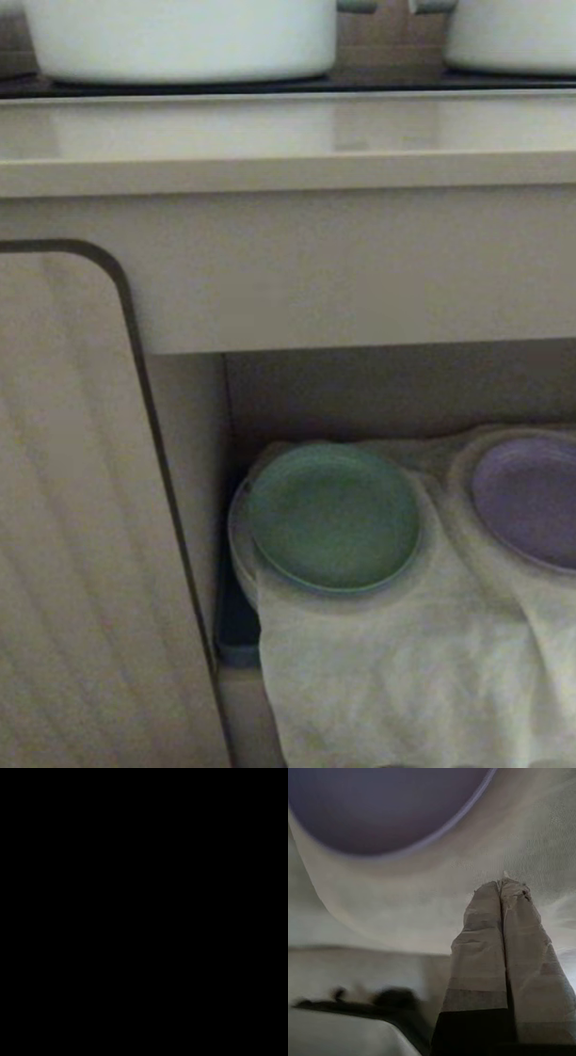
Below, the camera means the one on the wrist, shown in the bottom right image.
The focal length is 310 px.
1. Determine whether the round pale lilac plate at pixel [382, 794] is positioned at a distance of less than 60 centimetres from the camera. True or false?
true
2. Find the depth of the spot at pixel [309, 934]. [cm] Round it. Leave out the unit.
31
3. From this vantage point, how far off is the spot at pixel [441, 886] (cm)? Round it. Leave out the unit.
21
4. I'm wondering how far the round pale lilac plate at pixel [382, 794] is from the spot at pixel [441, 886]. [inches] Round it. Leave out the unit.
3
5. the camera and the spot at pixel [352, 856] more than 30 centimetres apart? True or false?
false
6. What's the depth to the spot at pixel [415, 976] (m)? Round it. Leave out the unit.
0.77
